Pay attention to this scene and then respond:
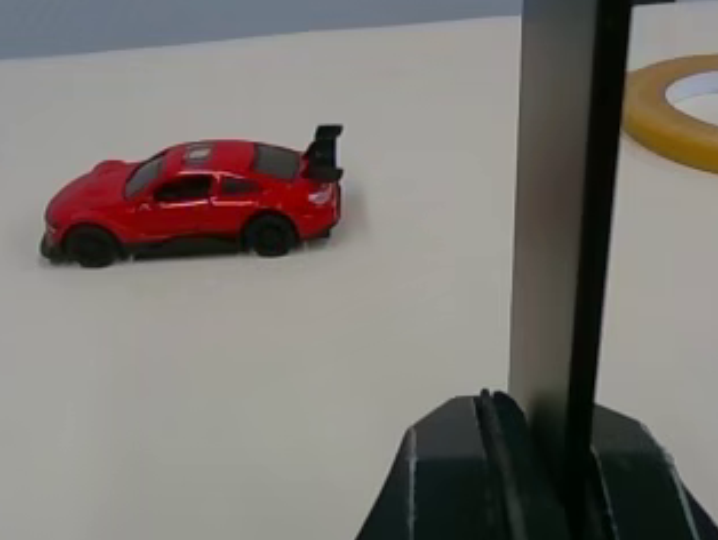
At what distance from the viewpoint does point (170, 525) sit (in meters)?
0.204

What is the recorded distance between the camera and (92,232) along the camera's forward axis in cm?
31.2

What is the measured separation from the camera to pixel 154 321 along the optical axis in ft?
0.923

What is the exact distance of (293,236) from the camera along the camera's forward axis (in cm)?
30.9

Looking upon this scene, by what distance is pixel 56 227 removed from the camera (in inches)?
12.42

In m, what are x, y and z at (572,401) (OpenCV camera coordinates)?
(0.016, 0.010, 0.068)

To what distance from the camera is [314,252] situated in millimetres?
311

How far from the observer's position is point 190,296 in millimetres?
292

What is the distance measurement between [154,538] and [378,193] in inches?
7.02

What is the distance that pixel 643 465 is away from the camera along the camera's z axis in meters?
0.069

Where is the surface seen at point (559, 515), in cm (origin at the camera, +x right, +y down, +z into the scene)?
(1.5, 1.9, 6.7)

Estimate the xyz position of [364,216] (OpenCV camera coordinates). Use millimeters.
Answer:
(2, -19, 331)

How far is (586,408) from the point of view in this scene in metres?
0.068
